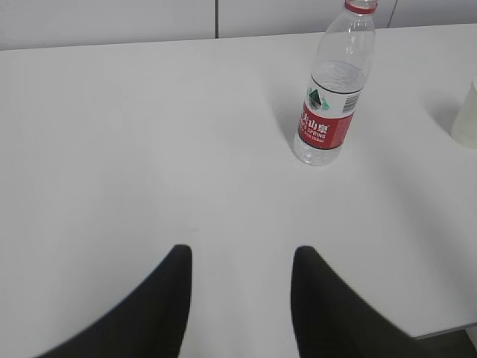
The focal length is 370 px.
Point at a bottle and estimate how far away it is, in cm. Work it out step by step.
Pixel: (333, 89)
Edges: (310, 74), (363, 87)
Size in pixels = sqrt((363 - 310)**2 + (87 - 74)**2) = 55 px
True size ~ 5.8 cm
Depth = focal length * true size / size in pixels = 370 * 5.8 / 55 = 39.0 cm
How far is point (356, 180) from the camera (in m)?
0.472
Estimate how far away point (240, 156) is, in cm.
49.3
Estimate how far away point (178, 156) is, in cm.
48.7
